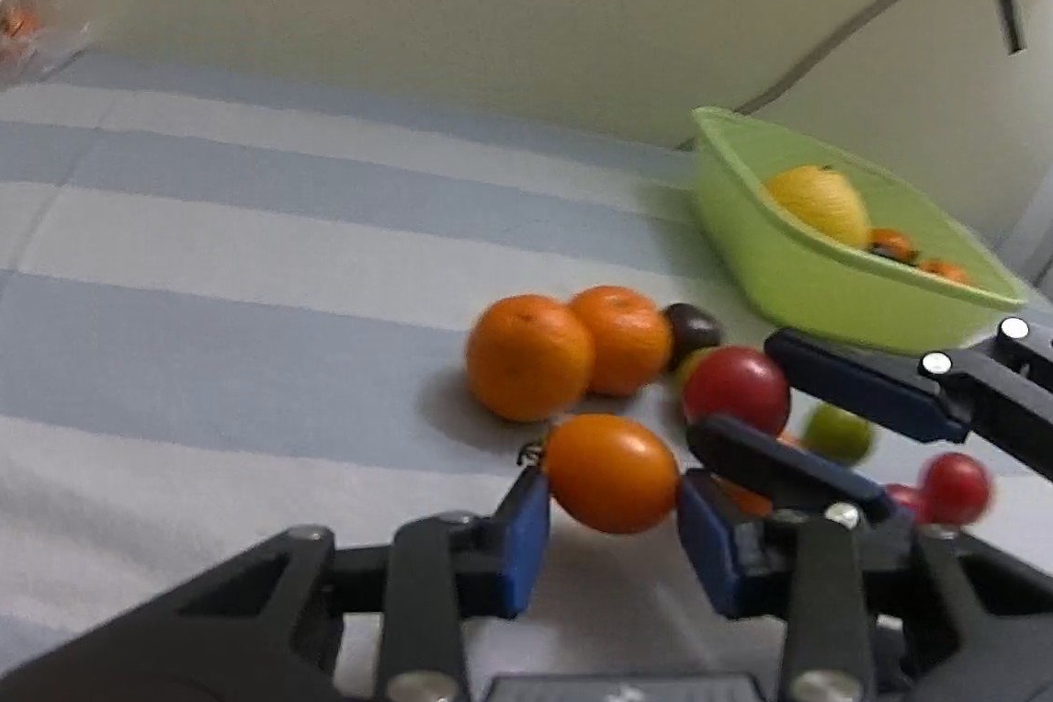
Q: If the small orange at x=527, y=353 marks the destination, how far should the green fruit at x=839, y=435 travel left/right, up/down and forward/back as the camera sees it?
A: 10.4 centimetres to the left; 3.1 centimetres up; 4.0 centimetres back
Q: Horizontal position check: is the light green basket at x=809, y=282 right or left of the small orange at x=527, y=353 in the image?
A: right
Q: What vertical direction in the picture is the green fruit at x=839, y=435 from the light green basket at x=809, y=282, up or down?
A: down
